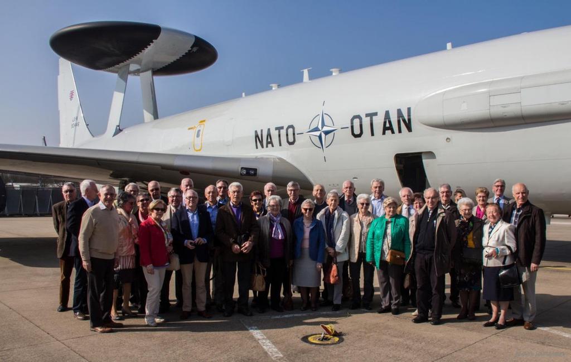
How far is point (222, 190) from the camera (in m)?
6.44
